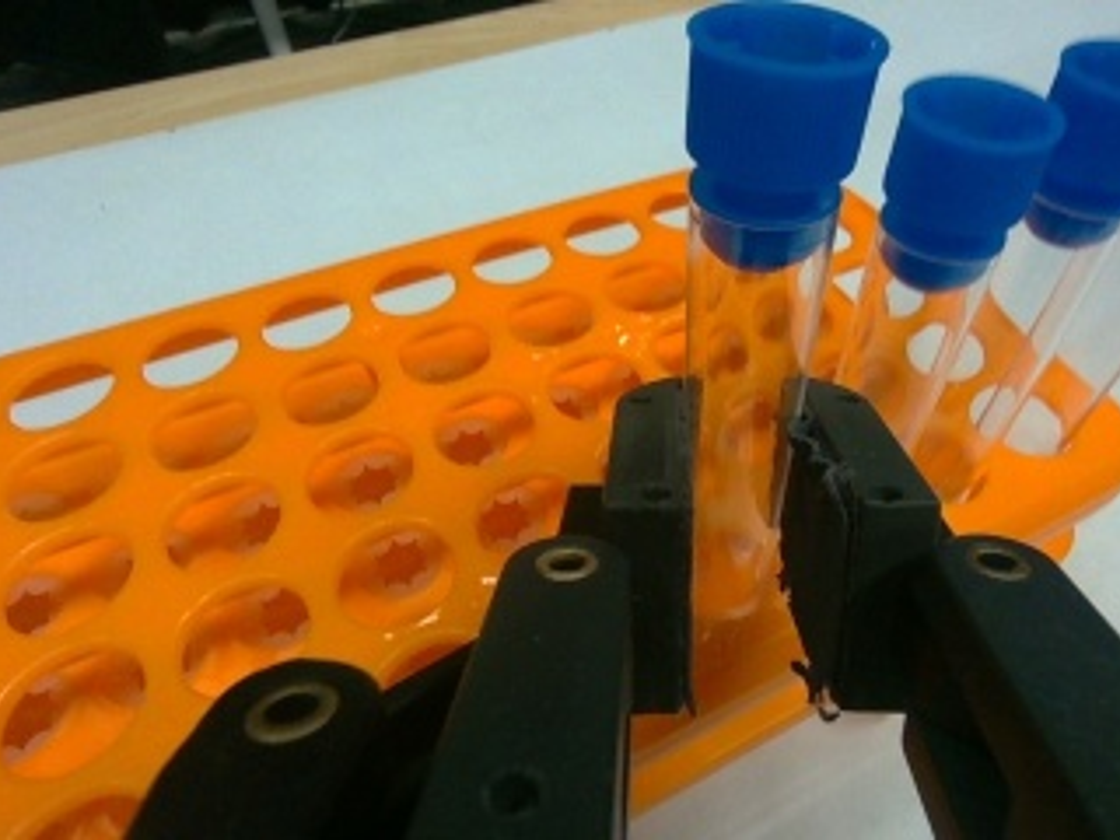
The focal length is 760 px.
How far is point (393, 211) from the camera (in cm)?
26.6
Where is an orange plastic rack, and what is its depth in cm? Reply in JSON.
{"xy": [246, 481], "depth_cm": 13.1}
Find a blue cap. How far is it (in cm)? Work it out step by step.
Location: (806, 50)
Edges: (687, 136), (862, 136)
Apparent size = 862 - 687 = 175 px
True size ≈ 1.3 cm
Depth = focal length · true size / apparent size = 760 · 1.3 / 175 = 5.6 cm
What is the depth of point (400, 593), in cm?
12.1
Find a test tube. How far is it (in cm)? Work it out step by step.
Location: (978, 131)
Edges: (858, 391), (996, 81)
Apparent size = √((996 - 858)² + (391 - 81)²) = 339 px
True size ≈ 3.6 cm
Depth = focal length · true size / apparent size = 760 · 3.6 / 339 = 8.1 cm
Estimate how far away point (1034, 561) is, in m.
0.073
